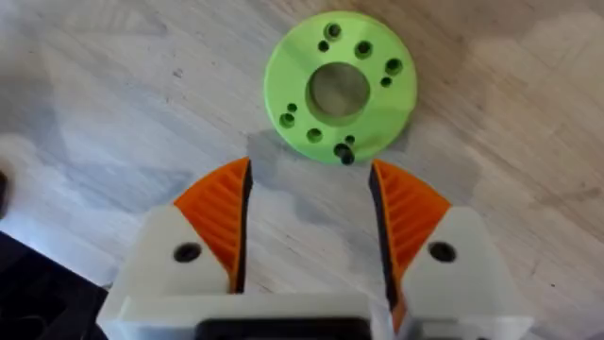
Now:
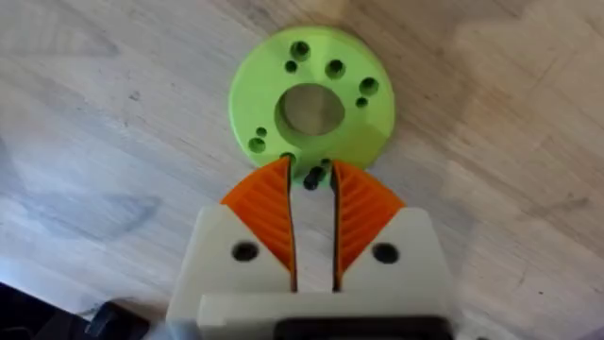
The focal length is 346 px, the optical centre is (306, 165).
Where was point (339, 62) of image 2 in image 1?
[367, 44]
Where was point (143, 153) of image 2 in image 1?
[180, 128]
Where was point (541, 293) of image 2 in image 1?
[553, 285]
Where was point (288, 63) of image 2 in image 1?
[321, 43]
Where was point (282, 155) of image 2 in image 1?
[310, 131]
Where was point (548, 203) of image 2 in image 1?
[561, 192]
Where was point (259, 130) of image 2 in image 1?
[289, 106]
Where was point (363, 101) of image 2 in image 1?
[388, 81]
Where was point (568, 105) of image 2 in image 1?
[581, 94]
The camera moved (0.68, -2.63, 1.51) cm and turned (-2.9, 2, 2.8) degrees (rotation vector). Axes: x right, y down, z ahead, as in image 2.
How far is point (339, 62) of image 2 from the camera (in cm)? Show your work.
Same point in image 1: (367, 44)
Lens distortion: small
With the camera's turn undone = (367, 44) rotated by (2.9, -2, -2.8) degrees = (349, 22)
Parallax in y = 22 - 62 = -40 px
Pixels from centre = 22 - 165 = -143 px
Depth = (focal length · move down - pixels from centre · move ahead) / parallax = (346 · (-2.63) - (-143) · 1.51) / (-40) = (-909.98 - (-215.93)) / (-40) = -694.05 / (-40) = 17.4 cm
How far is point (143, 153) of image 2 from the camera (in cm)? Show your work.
Same point in image 1: (180, 128)
Lens distortion: small
With the camera's turn undone = (180, 128) rotated by (2.9, -2, -2.8) degrees = (163, 116)
Parallax in y = 116 - 153 = -37 px
Pixels from centre = 116 - 165 = -49 px
Depth = (focal length · move down - pixels from centre · move ahead) / parallax = (346 · (-2.63) - (-49) · 1.51) / (-37) = (-909.98 - (-73.99)) / (-37) = -835.99 / (-37) = 22.6 cm
